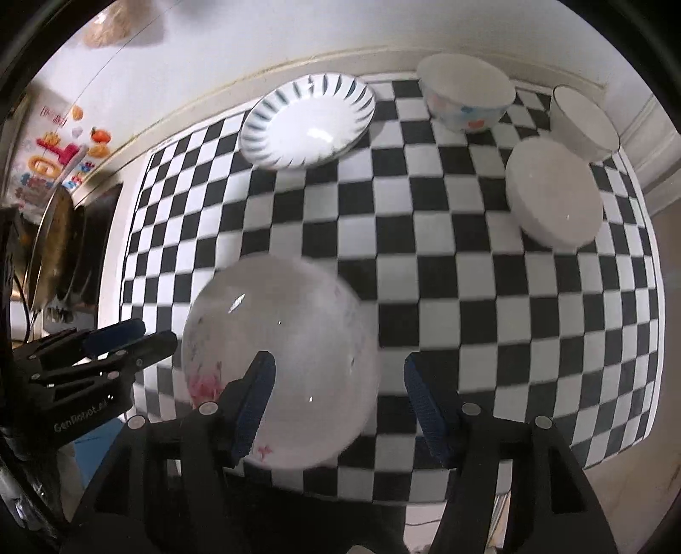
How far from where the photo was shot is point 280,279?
246mm

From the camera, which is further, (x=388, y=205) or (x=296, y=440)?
(x=388, y=205)

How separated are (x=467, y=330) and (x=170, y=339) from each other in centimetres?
25.5

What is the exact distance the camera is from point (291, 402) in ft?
0.777

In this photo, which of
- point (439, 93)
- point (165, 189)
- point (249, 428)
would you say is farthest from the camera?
point (165, 189)

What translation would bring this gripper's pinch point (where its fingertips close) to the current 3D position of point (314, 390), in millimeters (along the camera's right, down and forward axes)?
(-26, 59, 103)

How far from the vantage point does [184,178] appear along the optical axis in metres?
0.345

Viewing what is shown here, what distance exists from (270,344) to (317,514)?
8.77 inches

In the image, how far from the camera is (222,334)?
0.261 metres

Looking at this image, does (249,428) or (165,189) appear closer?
(249,428)

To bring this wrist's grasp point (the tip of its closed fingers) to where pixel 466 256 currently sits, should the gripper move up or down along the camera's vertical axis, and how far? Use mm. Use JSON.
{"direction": "up", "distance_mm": 70}

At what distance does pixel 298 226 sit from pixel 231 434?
249 millimetres

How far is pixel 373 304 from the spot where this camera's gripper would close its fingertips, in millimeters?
135

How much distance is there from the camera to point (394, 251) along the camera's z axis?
10.29 inches

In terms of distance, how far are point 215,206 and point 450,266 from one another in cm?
30.4

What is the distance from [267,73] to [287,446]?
49.4 centimetres

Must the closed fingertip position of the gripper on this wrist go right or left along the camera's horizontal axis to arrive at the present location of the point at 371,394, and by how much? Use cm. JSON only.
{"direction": "right", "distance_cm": 2.5}

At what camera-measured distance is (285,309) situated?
0.253 metres

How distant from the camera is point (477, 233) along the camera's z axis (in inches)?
9.68

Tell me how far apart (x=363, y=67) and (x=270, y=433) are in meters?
0.486

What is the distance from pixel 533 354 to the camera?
0.216m

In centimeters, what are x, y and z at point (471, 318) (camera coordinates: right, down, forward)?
(12.9, 2.9, 23.6)

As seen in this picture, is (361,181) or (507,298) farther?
(361,181)

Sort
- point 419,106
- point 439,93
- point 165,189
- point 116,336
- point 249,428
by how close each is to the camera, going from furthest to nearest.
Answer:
point 165,189 → point 419,106 → point 439,93 → point 116,336 → point 249,428

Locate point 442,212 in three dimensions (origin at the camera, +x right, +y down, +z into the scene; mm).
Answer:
(107, -82, 257)

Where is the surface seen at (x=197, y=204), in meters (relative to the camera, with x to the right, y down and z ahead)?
(-0.208, -0.122, 0.327)

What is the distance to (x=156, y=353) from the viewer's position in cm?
13.1
